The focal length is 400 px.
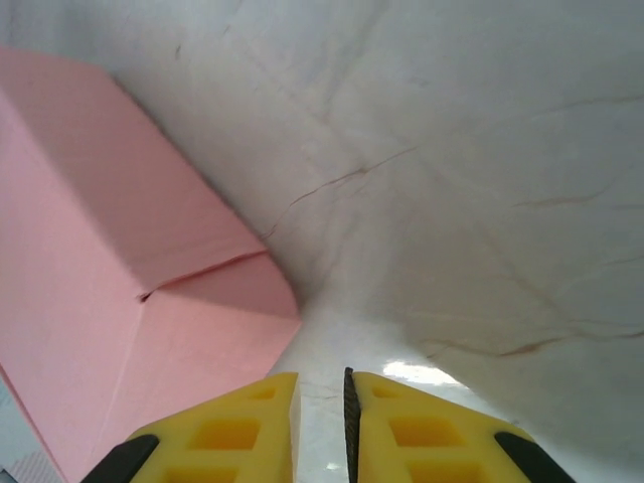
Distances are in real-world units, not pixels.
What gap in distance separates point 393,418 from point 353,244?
46mm

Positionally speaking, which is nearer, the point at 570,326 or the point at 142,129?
the point at 570,326

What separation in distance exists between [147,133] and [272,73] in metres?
0.052

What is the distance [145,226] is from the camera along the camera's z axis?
0.100 meters

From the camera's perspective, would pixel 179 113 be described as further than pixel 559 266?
Yes

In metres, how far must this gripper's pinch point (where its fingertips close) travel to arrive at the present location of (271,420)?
0.028

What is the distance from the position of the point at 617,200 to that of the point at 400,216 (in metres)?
0.041

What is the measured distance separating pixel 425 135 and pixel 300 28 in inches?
1.66

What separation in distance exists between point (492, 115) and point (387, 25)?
0.030 metres

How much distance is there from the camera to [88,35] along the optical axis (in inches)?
6.05

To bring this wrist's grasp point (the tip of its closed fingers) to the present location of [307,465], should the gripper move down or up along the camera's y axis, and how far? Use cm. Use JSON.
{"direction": "down", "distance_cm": 4.3}

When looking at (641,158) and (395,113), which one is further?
(395,113)

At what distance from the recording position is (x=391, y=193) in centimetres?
9.3

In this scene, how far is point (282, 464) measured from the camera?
60 mm

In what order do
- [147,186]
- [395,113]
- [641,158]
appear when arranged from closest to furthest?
[641,158] → [395,113] → [147,186]

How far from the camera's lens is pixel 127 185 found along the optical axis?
10.9 cm

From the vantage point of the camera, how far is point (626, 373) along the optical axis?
74mm

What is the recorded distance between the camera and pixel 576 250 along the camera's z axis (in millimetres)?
74

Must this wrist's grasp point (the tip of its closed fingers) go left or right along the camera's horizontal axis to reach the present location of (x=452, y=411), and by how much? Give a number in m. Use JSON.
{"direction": "right", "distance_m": 0.022}

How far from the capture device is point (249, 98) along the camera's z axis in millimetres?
113

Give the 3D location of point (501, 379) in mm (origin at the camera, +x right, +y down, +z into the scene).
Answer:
(42, 31, 88)

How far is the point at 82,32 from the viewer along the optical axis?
156 mm

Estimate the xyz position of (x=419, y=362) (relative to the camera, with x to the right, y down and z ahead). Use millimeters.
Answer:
(26, 30, 100)

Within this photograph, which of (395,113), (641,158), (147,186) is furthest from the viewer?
(147,186)

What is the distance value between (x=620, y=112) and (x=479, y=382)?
6.2cm

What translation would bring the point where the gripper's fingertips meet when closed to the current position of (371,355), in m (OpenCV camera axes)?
(0.013, -0.004, 0.016)

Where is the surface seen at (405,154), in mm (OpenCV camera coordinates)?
(20, -20, 89)
